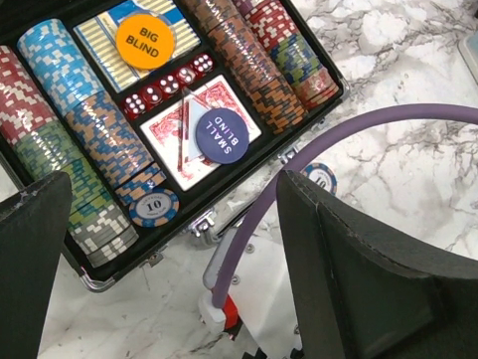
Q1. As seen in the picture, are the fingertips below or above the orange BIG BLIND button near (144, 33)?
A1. Below.

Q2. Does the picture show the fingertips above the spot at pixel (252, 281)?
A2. Yes.

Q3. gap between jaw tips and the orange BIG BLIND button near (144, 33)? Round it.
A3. 9 inches.

